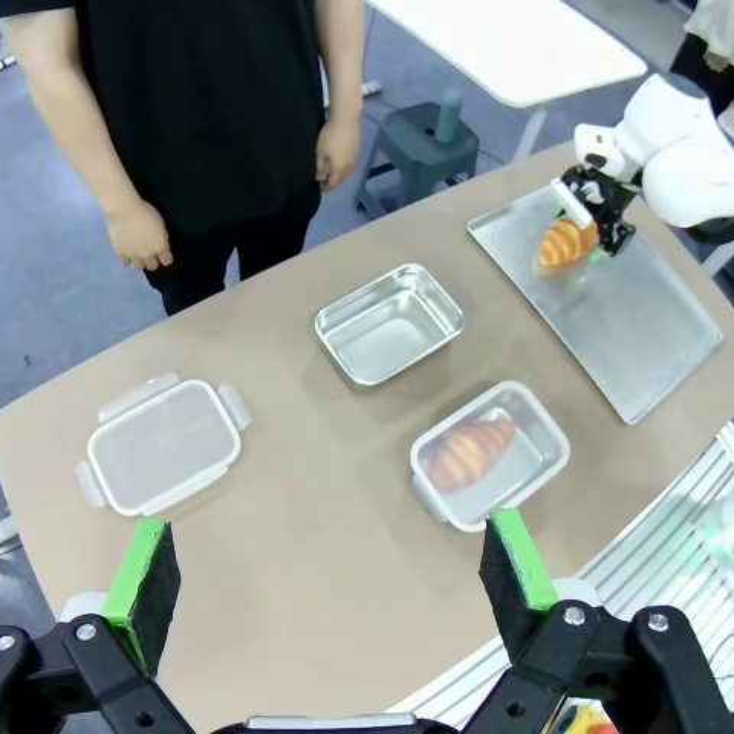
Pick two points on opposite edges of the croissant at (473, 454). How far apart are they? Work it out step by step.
Actual size ≈ 7.0 cm
Endpoints: (450, 431), (489, 470)
Apparent size = sqrt((489 - 450)^2 + (470 - 431)^2) = 55 px
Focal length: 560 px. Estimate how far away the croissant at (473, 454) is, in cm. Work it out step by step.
Depth = focal length * actual size / apparent size = 560 * 7.0 / 55 = 71.3 cm
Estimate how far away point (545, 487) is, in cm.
69.6
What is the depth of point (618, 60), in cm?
116.3
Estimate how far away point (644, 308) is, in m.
0.825
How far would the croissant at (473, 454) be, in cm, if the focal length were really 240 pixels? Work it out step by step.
Depth = focal length * actual size / apparent size = 240 * 7.0 / 55 = 30.5 cm
